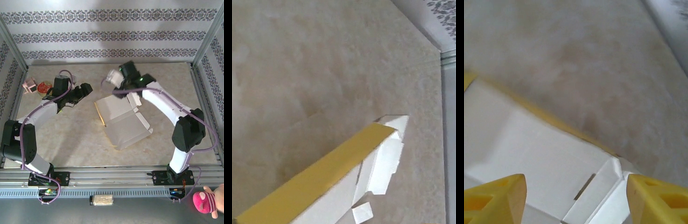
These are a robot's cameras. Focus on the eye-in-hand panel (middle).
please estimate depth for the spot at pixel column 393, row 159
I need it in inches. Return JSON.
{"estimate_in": 14.3}
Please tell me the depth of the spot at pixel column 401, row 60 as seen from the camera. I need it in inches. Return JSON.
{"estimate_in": 22.2}
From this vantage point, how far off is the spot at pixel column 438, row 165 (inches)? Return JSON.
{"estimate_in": 26.6}
